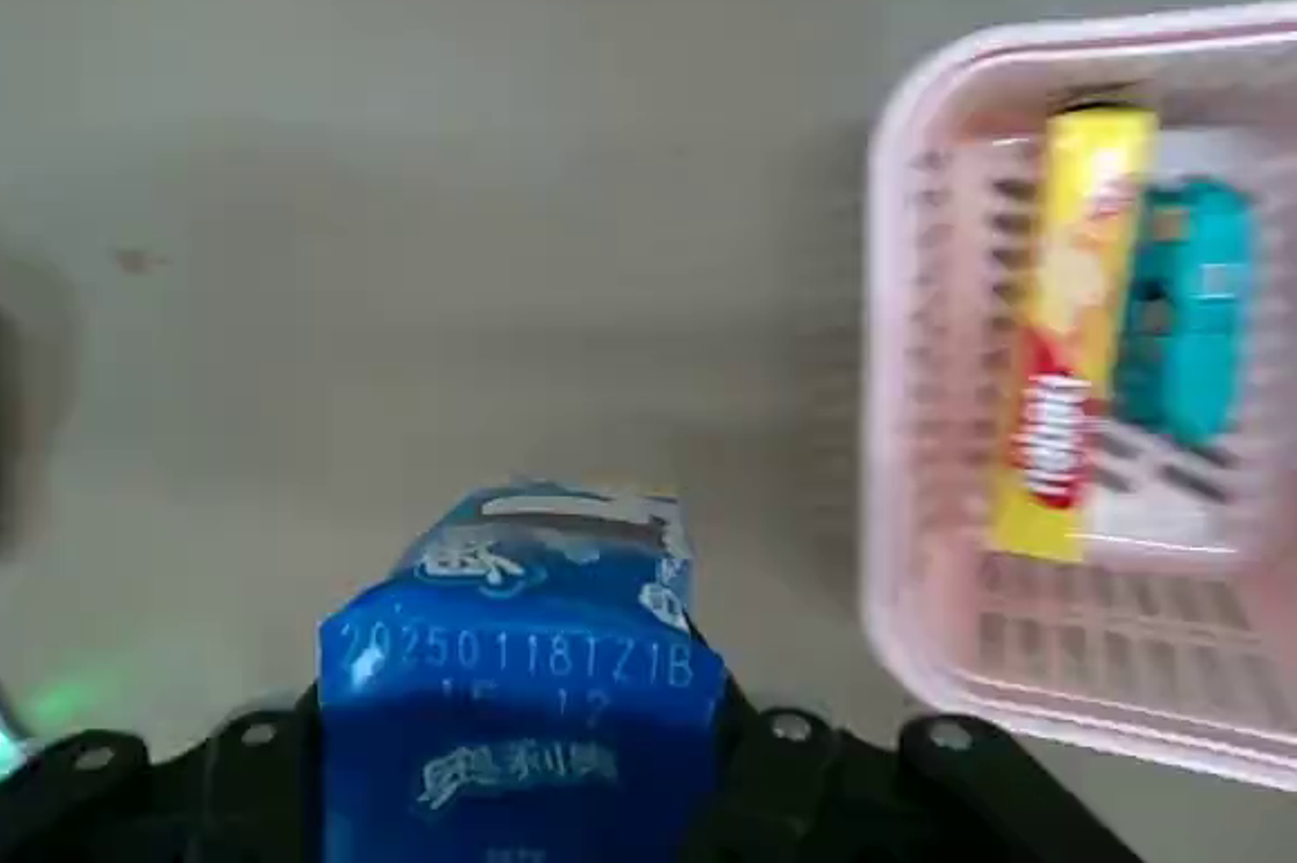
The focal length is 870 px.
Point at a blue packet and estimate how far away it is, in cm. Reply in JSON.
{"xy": [519, 689], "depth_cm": 10.7}
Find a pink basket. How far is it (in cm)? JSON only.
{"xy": [1150, 649], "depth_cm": 37.8}
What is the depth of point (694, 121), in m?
0.514
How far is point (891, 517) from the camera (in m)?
0.353
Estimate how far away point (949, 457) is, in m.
0.460
